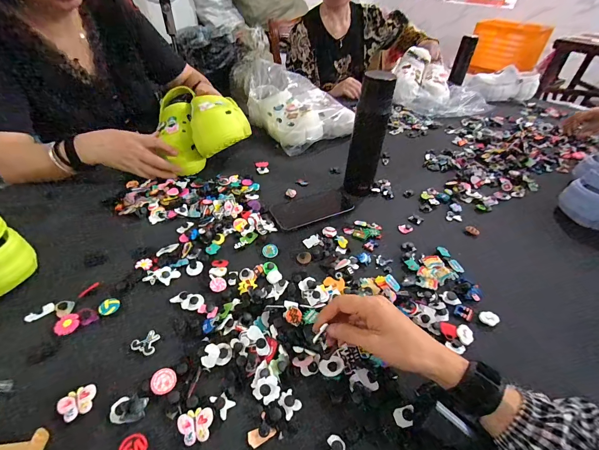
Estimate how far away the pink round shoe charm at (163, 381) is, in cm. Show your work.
Edge pixels: (163, 368), (163, 395)
True size across the view ~ 3.1 cm
Size in pixels = 395 - 368 = 27 px
Focal length ~ 290 px
Distance = focal length * true size / size in pixels = 290 * 3.1 / 27 = 33.3 cm
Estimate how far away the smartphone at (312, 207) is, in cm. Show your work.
Edge pixels: (274, 220), (349, 196)
True size across the view ~ 15.9 cm
Size in pixels = sqrt((349 - 274)**2 + (220 - 196)**2) = 79 px
Distance = focal length * true size / size in pixels = 290 * 15.9 / 79 = 58.4 cm
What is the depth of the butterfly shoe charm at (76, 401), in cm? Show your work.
Edge pixels: (56, 411), (97, 389)
True size across the view ~ 4.9 cm
Size in pixels = sqrt((97 - 56)**2 + (411 - 389)**2) = 47 px
Distance = focal length * true size / size in pixels = 290 * 4.9 / 47 = 30.2 cm
